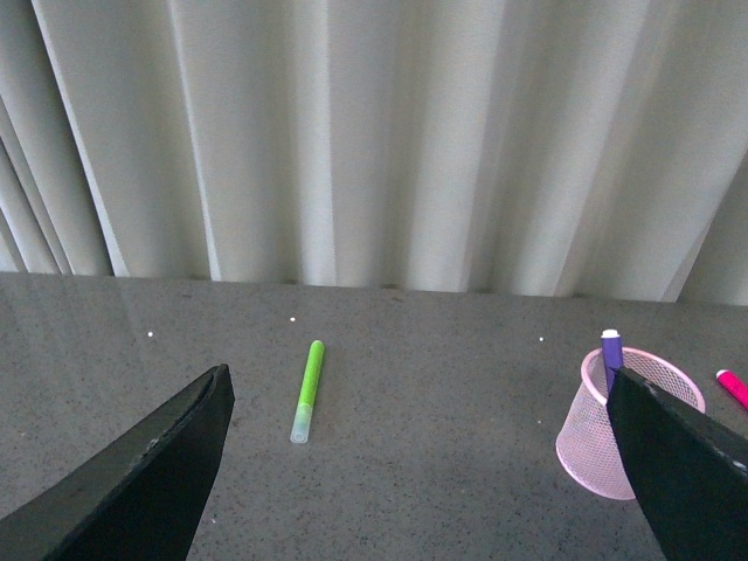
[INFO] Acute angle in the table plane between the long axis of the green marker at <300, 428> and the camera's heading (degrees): 1
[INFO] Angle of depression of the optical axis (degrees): 31
